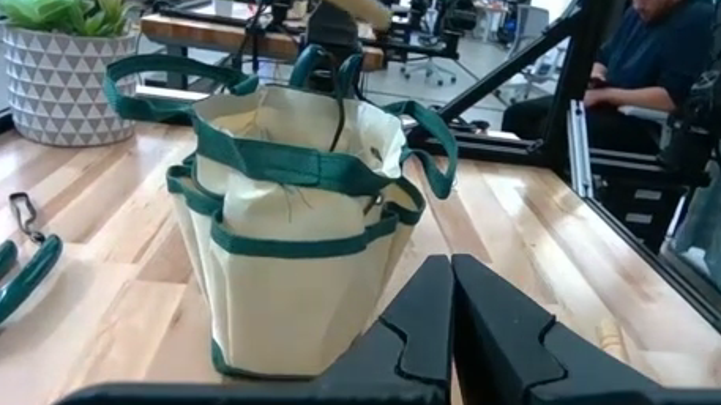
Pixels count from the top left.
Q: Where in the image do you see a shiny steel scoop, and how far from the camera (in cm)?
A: I can't spot any shiny steel scoop.
